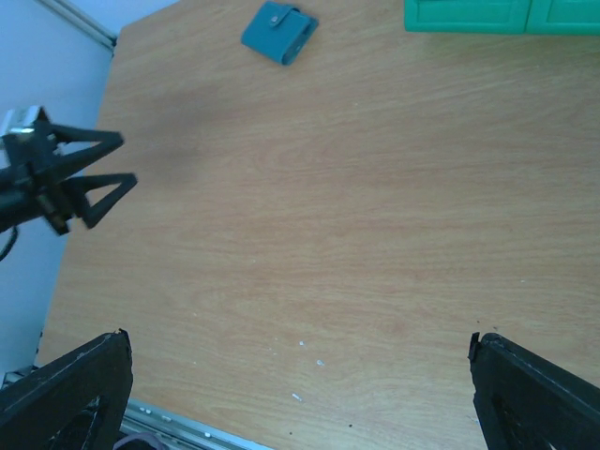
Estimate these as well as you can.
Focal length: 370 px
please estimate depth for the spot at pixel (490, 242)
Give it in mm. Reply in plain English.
The estimated depth of the spot at pixel (490, 242) from the camera is 335 mm.
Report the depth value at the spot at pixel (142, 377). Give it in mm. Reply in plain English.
The spot at pixel (142, 377) lies at roughly 512 mm from the camera.
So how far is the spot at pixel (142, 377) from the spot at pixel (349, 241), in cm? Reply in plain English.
The spot at pixel (349, 241) lies at a distance from the spot at pixel (142, 377) of about 35.2 cm.
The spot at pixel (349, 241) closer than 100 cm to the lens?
yes
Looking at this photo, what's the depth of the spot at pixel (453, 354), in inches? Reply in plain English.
In this image, the depth of the spot at pixel (453, 354) is roughly 12.9 in.
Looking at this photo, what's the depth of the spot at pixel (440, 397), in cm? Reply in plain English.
The spot at pixel (440, 397) is at a depth of 32.5 cm.
